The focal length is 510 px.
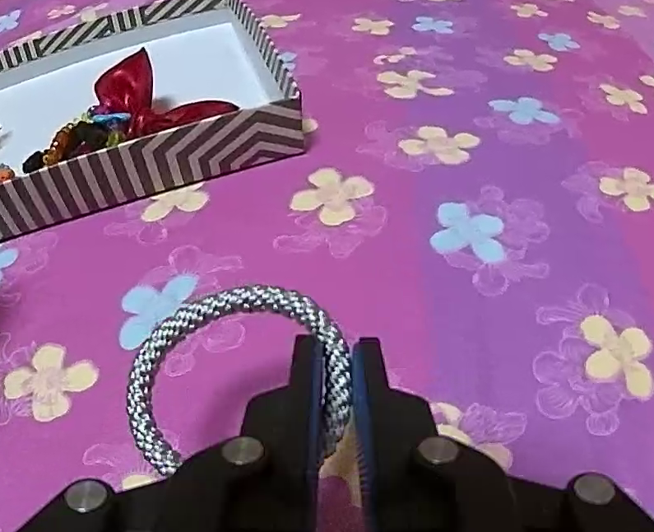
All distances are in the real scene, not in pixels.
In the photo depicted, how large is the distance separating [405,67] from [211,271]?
0.703 ft

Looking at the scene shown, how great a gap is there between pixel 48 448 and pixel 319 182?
0.182 meters

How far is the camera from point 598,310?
0.634ft

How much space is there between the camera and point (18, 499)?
0.494ft

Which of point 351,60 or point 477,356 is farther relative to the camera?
point 351,60

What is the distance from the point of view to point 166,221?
0.810 ft

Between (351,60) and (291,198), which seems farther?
(351,60)

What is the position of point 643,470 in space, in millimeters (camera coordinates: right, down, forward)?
(114, 77, 146)

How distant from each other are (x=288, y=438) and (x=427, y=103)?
0.268m

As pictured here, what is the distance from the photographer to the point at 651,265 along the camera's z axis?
8.12 inches

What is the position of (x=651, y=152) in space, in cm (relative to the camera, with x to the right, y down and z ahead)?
(20.4, -6.7, 26.3)

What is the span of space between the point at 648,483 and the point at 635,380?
1.73 inches

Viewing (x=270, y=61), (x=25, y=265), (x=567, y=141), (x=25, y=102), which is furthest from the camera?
(x=25, y=102)

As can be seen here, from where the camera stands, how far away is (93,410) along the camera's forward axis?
0.584ft

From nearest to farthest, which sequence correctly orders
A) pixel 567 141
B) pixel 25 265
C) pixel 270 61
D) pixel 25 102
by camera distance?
pixel 25 265
pixel 567 141
pixel 270 61
pixel 25 102

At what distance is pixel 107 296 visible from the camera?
0.216 m

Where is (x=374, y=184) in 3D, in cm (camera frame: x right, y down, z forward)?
(2.4, -4.2, 25.5)

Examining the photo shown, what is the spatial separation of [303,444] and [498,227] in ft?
0.583

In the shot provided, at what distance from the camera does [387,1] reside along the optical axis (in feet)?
1.425

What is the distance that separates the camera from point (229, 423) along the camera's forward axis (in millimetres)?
174

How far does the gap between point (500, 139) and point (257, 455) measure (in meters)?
0.253

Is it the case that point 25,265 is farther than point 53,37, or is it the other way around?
point 53,37

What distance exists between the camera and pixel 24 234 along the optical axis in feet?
0.806
